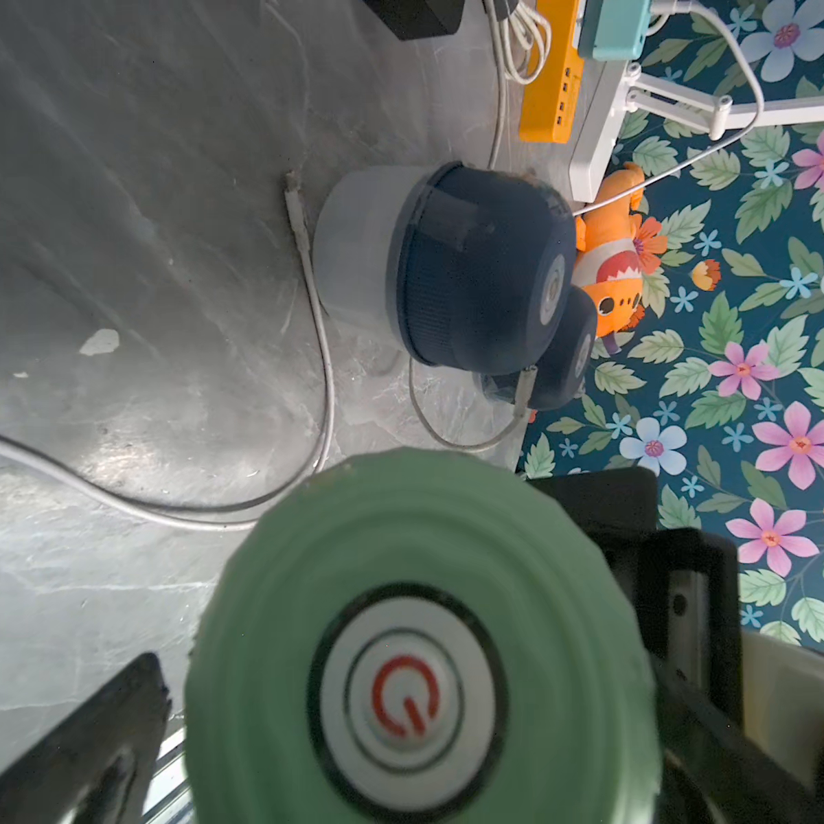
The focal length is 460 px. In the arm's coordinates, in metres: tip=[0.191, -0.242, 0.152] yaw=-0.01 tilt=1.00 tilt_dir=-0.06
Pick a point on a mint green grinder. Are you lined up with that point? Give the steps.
Mint green grinder: at (421, 676)
Going straight down, the gripper lands at: (62, 456)
Error right in the image ≈ -0.010 m (measured parallel to the ground, though from here the point appears right of the landing spot)
Error up in the image ≈ 0.022 m (measured parallel to the ground, though from here the point appears below the landing spot)
Image right, in the arm's axes = (cos(yaw), sin(yaw)) = (cos(-0.01), sin(-0.01)) = (1.000, -0.010)
Image up, in the arm's axes = (-sin(yaw), cos(yaw)) = (0.010, 1.000)
Move = error right × image right + error up × image up = -0.010 × (1.000, -0.010) + 0.022 × (0.010, 1.000) = (-0.010, 0.022) m
New position = tip + move = (0.191, -0.242) + (-0.010, 0.022) = (0.181, -0.220) m
Length of the move = √((-0.010)² + 0.022²) = 0.024 m
Lined up (within 0.02 m)? 0.024 ≥ 0.02, so no
